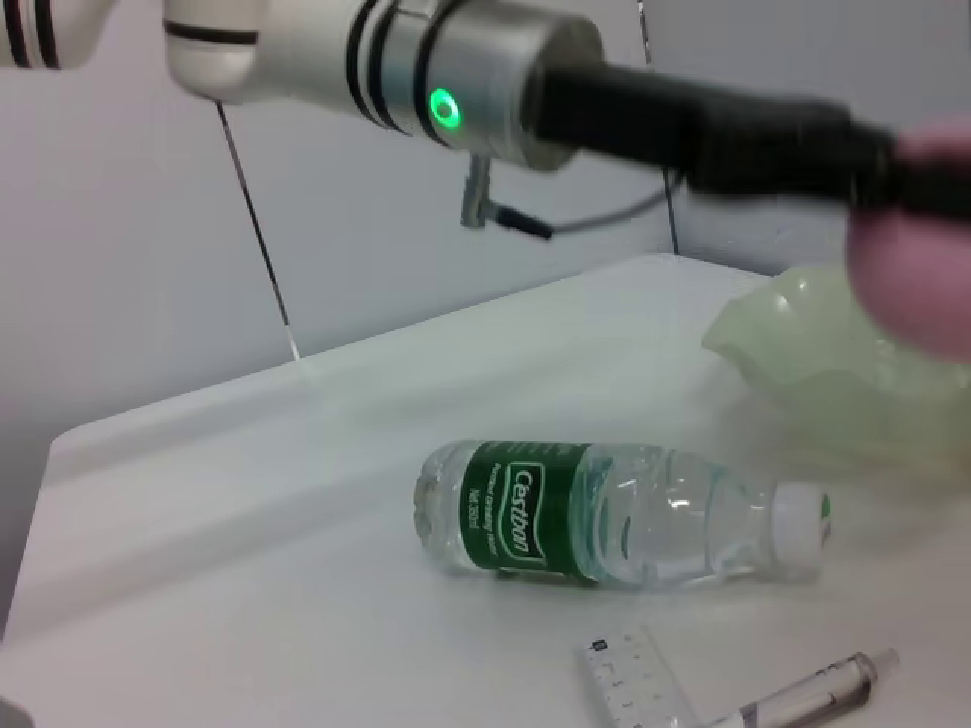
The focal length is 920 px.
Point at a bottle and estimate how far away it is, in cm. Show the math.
Position in the image: (609, 511)
Edge pixels: (414, 508), (829, 524)
Size in the image = √((829 − 414)² + (524 − 508)²) = 415 px
True size ≈ 18.0 cm
Depth = focal length × true size ÷ size in the image = 920 × 18.0 ÷ 415 = 39.9 cm
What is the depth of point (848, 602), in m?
0.358
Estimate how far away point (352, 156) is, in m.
0.829
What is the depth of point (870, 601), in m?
0.356
